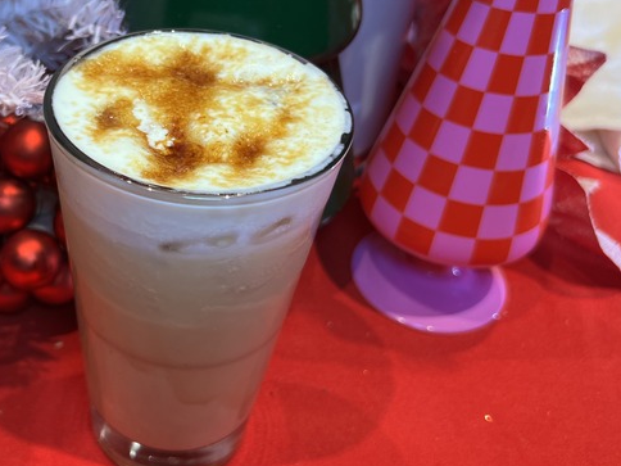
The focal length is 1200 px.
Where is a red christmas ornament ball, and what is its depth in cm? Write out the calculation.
Pixel: (30, 258)
Opposite edges: (3, 270), (59, 248)
Span in the image = sqrt((59 - 3)^2 + (270 - 248)^2) = 60 px
Physical span: about 2.2 cm
Depth = focal length * physical span / span in the image = 1200 * 2.2 / 60 = 44.0 cm
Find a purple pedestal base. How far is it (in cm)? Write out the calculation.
Pixel: (426, 289)
Opposite edges: (352, 267), (499, 311)
Span in the image = sqrt((499 - 352)^2 + (311 - 267)^2) = 153 px
Physical span: about 6.3 cm
Depth = focal length * physical span / span in the image = 1200 * 6.3 / 153 = 49.4 cm
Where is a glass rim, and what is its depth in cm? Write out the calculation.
Pixel: (178, 190)
Opposite edges: (42, 108), (348, 146)
Span in the image = sqrt((348 - 42)^2 + (146 - 108)^2) = 308 px
Physical span: about 9.0 cm
Depth = focal length * physical span / span in the image = 1200 * 9.0 / 308 = 35.1 cm
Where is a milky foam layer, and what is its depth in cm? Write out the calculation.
Pixel: (200, 112)
Opposite edges: (51, 96), (349, 125)
Span in the image = sqrt((349 - 51)^2 + (125 - 96)^2) = 299 px
Physical span: about 9.1 cm
Depth = focal length * physical span / span in the image = 1200 * 9.1 / 299 = 36.5 cm
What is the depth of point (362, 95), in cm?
51.0
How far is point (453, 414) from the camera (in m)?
0.443
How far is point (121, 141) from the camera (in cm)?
35.4
